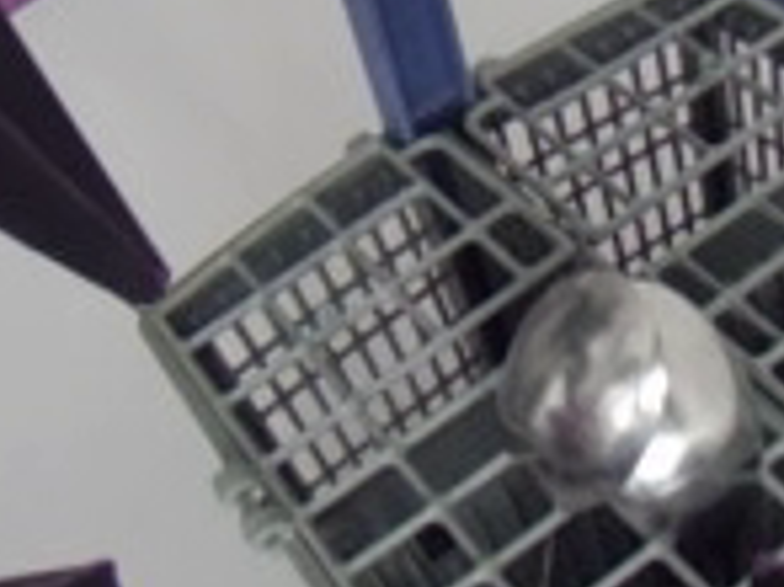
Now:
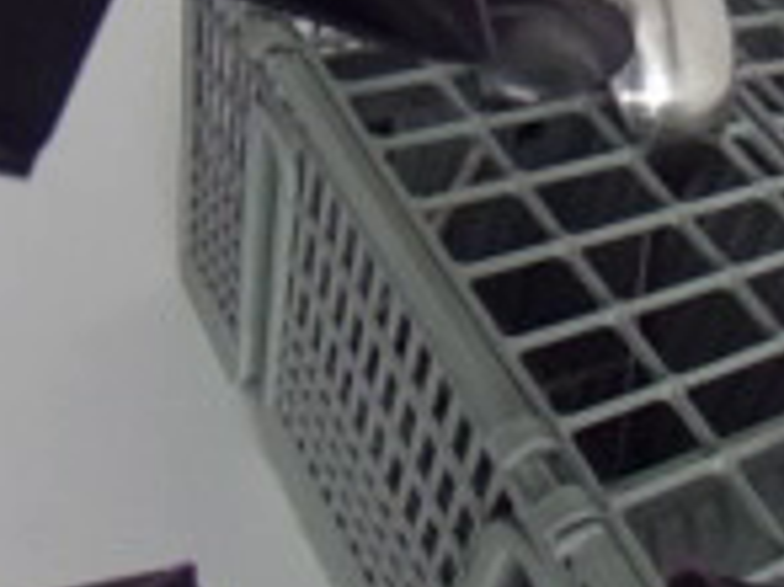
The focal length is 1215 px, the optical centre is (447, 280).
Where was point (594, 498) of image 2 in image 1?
out of view
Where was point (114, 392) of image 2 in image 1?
out of view
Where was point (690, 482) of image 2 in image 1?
out of view
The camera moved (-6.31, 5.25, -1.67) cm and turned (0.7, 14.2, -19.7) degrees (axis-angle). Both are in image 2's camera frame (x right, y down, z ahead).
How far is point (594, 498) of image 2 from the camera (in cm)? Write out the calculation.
Match in image 1: out of view, so can't triangulate
Depth by eye ≈ 15.3 cm
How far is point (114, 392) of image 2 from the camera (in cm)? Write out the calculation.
Match in image 1: out of view, so can't triangulate
Depth by eye ≈ 29.5 cm
